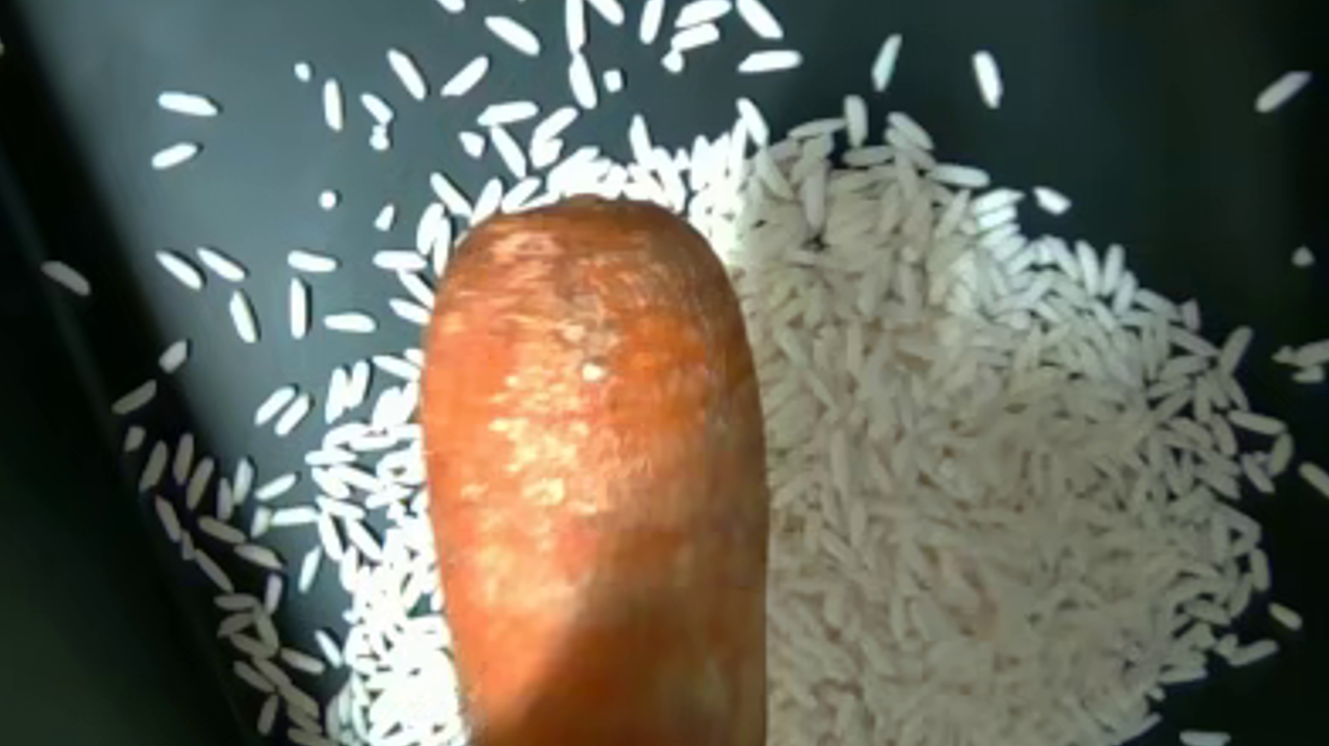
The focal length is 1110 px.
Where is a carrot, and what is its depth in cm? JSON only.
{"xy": [591, 405], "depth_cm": 7.8}
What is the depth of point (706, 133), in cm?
13.4
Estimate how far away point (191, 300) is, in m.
0.142
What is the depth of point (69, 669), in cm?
13.4
